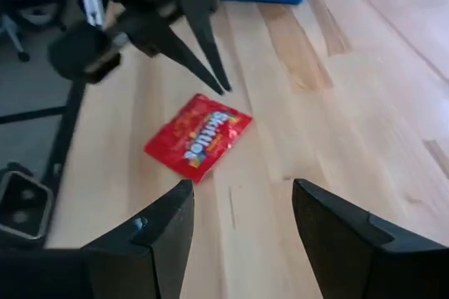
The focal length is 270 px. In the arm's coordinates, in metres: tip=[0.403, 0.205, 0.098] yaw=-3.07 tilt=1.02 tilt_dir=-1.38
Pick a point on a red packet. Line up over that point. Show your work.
Red packet: pixel (194, 140)
Going straight down, the gripper lands at: (266, 259)
Offset right in the image ≈ -0.058 m
Offset up in the image ≈ 0.105 m
Image right, in the arm's axes = (cos(yaw), sin(yaw)) = (cos(-3.07), sin(-3.07)) = (-0.997, -0.072)
Image up, in the arm's axes = (-sin(yaw), cos(yaw)) = (0.072, -0.997)
Move = offset right * image right + offset up * image up = -0.058 * (-0.997, -0.072) + 0.105 * (0.072, -0.997) = (0.065, -0.101) m
New position = tip + move = (0.403, 0.205) + (0.065, -0.101) = (0.468, 0.104) m
Length of the move = sqrt(0.065^2 + (-0.101)^2) = 0.120 m
Already lined up (within 0.02 m)? 0.120 >= 0.02, so no
